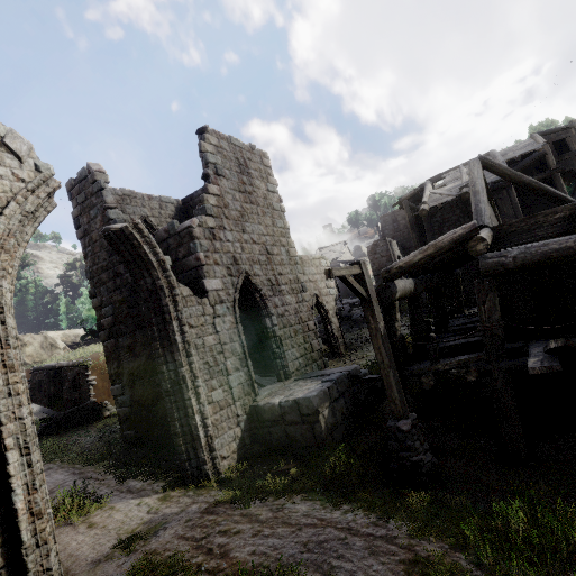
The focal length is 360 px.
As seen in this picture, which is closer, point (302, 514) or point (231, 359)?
point (302, 514)

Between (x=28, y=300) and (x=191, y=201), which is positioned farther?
(x=28, y=300)

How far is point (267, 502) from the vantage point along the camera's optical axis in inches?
298

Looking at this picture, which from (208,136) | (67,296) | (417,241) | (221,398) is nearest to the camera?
(221,398)

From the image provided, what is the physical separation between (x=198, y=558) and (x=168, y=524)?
1485 millimetres

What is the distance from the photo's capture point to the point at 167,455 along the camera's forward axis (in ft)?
36.8

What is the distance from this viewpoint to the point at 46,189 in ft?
24.7

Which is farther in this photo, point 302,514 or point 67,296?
point 67,296

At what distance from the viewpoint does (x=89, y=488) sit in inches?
384

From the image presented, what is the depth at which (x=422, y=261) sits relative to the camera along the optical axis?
29.0 feet

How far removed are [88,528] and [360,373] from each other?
8523 millimetres

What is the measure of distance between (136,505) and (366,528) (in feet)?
17.9

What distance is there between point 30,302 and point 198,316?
54.3 metres

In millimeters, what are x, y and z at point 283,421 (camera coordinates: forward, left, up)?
(10135, 119, -3753)

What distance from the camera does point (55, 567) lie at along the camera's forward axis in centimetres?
613

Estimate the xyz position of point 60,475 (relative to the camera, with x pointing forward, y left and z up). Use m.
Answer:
(10.96, 6.91, -5.69)

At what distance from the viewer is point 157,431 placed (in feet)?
40.5

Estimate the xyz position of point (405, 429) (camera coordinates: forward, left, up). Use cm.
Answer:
(761, -249, -298)

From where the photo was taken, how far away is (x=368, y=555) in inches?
219

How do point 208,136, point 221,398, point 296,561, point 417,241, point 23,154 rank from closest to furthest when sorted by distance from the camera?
point 296,561 < point 23,154 < point 221,398 < point 208,136 < point 417,241

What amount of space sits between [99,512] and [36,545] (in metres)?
2.86

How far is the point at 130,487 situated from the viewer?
9.39m

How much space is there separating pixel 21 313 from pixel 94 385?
4247cm
